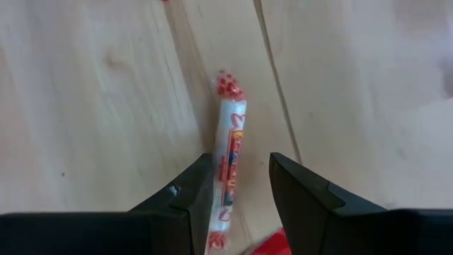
> Could you work out how far sideways the hand must move to line up with the thin stick near [230, 153]? No need to be exact.
8 mm to the left
> In the wrist cam, what up/down offset separates the end effector's pointing axis from the thin stick near [230, 153]? No need to be exact.
5 mm up
